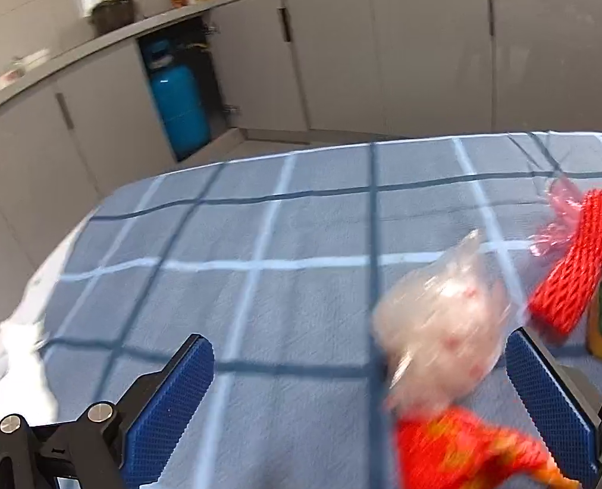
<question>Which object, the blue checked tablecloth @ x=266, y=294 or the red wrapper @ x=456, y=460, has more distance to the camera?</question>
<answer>blue checked tablecloth</answer>
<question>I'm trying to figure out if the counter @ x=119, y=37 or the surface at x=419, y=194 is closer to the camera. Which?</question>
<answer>surface at x=419, y=194</answer>
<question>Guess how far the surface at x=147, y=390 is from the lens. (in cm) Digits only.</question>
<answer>8.7</answer>
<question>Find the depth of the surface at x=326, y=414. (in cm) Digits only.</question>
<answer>20.6</answer>
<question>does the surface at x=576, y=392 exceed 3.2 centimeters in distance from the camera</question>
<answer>yes</answer>
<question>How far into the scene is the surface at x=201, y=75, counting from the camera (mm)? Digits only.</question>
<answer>1742</answer>
